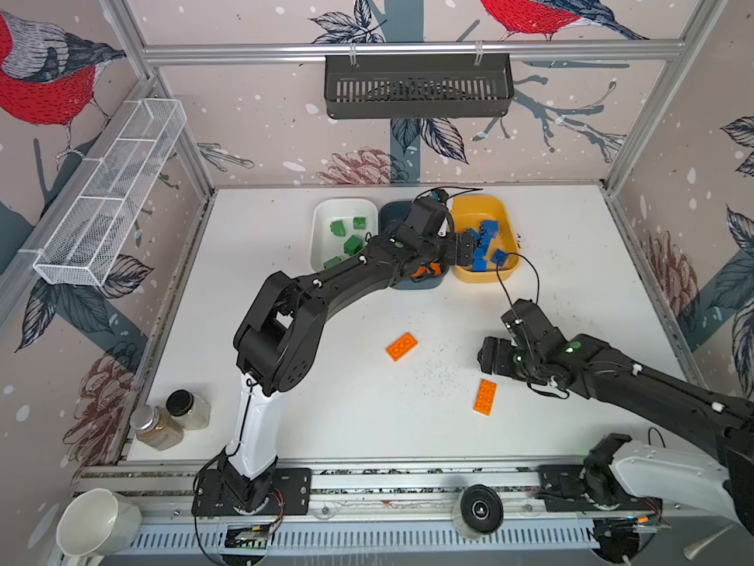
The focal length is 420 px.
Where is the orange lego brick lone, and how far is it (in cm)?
(487, 391), 85.6 cm
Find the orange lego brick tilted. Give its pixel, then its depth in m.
(405, 343), 0.920 m
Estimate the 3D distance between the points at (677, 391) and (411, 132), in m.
0.833
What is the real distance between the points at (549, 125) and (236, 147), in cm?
85.6
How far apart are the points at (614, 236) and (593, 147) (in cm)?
25.5
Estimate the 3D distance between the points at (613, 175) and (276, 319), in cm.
106.3
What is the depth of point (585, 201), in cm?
119.7
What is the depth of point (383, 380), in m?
0.883
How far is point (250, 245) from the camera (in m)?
1.102
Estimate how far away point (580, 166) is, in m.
1.224
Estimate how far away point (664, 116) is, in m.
1.046
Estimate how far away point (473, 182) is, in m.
1.272
